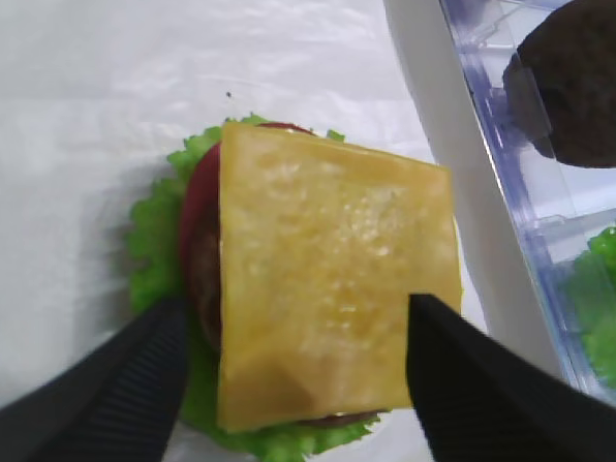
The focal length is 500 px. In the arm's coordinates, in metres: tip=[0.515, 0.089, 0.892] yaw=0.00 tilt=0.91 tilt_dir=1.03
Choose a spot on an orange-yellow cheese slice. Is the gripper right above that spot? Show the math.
Orange-yellow cheese slice: pixel (338, 229)
Where the gripper would land: (260, 339)
Gap right in the picture ≈ 0.025 m
Gap up in the picture ≈ 0.034 m
Picture right, in the arm's axes = (cos(yaw), sin(yaw)) = (cos(0.00), sin(0.00)) = (1.000, 0.000)
Picture up, in the arm's axes = (-sin(yaw), cos(yaw)) = (0.000, 1.000)
Move = gap right * picture right + gap up * picture up = 0.025 * (1.000, 0.000) + 0.034 * (0.000, 1.000) = (0.025, 0.034) m
New position = tip + move = (0.515, 0.089) + (0.025, 0.034) = (0.540, 0.123) m
Distance to move = sqrt(0.025^2 + 0.034^2) = 0.042 m
Lined up (within 0.02 m)? 0.042 >= 0.02, so no
